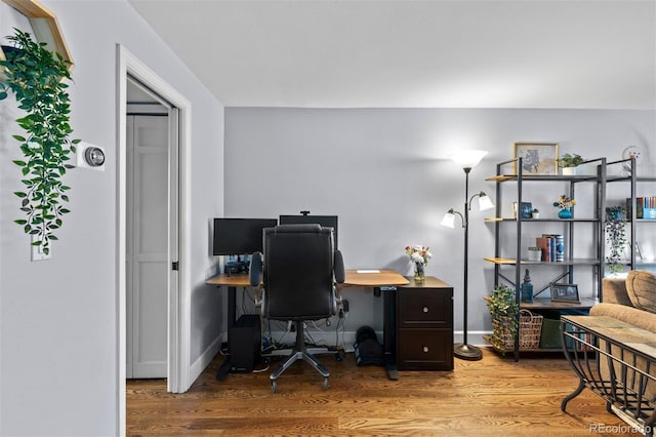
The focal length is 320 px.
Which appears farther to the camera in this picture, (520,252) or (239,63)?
(520,252)

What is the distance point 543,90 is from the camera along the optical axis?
2852mm

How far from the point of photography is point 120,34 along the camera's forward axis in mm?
1662

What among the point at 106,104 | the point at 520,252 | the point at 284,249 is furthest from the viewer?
the point at 520,252

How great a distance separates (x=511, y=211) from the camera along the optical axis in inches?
133

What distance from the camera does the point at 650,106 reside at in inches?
128

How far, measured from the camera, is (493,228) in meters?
3.40

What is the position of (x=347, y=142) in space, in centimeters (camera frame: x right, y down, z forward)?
(21, -81, 340)

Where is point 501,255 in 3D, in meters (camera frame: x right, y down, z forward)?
(1.83, 0.39, 3.38)

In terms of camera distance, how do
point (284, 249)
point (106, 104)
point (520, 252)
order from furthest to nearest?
point (520, 252) > point (284, 249) > point (106, 104)

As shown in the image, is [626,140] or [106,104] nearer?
[106,104]

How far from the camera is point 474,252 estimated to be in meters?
3.40

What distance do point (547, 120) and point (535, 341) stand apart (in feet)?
7.37

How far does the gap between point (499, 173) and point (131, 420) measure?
3765 millimetres

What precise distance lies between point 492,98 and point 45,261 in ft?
11.4

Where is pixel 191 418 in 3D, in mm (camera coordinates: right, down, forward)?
(-907, 1322, 2127)

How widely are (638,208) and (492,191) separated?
1.35m

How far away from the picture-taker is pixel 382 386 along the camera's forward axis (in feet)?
8.34

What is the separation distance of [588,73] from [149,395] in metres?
4.18

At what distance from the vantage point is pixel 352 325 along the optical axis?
3.38 m

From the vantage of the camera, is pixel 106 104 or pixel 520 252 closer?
pixel 106 104

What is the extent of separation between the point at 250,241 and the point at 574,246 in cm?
333

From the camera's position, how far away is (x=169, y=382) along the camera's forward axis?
7.92ft
